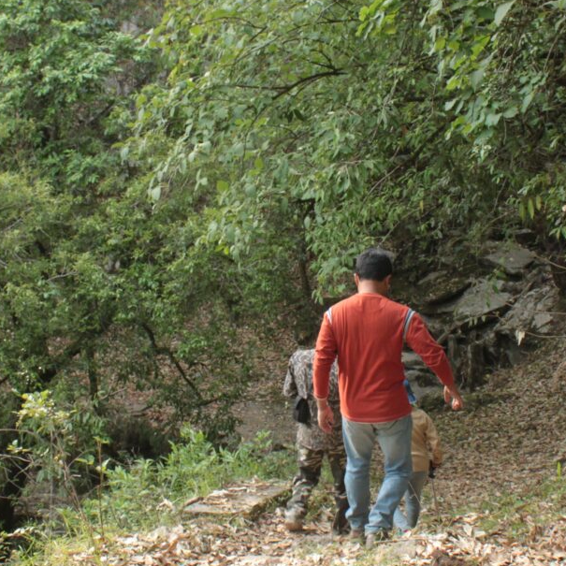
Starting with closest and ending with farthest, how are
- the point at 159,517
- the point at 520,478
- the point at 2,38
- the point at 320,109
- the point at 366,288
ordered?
the point at 366,288 < the point at 159,517 < the point at 320,109 < the point at 520,478 < the point at 2,38

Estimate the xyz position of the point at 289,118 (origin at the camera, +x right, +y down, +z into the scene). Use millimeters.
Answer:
(60, -1471, 7921)

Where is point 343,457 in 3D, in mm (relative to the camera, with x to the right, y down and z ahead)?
(451, 1295, 6536)

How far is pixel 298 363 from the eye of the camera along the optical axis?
647cm

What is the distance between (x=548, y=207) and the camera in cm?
869

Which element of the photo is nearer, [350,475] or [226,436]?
[350,475]

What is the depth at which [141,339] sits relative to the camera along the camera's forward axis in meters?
13.0

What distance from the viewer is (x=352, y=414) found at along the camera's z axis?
18.3ft

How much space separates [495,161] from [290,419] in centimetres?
901

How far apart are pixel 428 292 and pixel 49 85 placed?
7.59 m

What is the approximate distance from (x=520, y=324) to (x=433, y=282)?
2269mm

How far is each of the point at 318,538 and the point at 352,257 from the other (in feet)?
9.45

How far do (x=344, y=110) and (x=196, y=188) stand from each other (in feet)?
4.53

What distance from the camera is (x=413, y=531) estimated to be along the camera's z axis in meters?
5.44

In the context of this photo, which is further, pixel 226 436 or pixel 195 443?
pixel 226 436

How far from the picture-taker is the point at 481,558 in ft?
15.1

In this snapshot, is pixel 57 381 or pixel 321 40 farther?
pixel 57 381

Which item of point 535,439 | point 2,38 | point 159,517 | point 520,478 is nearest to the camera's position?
point 159,517

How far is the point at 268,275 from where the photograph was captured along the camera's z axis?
1332 centimetres

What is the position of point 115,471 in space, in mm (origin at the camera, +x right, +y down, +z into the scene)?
(-1597, 1806, 8523)

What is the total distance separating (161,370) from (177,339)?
2.94 feet

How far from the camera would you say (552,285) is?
15.0 metres

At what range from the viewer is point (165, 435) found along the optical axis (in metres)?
13.4
